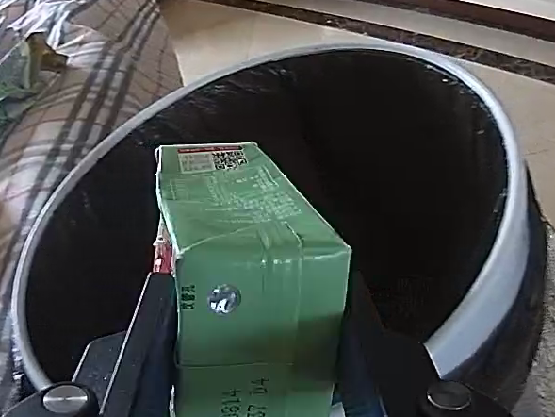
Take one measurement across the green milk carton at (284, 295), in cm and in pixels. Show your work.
True size ≈ 3.0 cm
Endpoints: (179, 303), (346, 291)
Apparent size = sqrt((346 - 179)^2 + (303 - 291)^2) = 167 px
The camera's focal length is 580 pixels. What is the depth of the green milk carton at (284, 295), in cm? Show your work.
Distance from the camera = focal length * true size / apparent size = 580 * 3.0 / 167 = 10.4 cm
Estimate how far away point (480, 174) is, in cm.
22.0
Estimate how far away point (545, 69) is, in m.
0.959
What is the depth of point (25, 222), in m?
0.281
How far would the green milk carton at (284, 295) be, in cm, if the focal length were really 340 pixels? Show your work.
Distance from the camera = focal length * true size / apparent size = 340 * 3.0 / 167 = 6.1 cm
